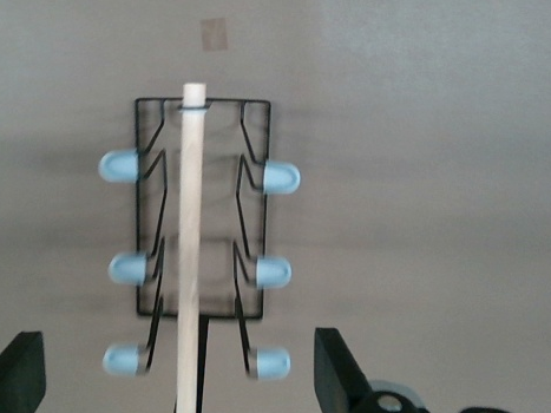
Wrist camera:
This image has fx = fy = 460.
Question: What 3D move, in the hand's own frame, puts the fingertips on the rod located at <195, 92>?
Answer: right by 0.1 inches, up by 3.7 inches and forward by 4.3 inches

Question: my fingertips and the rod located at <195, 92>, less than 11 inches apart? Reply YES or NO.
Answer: YES

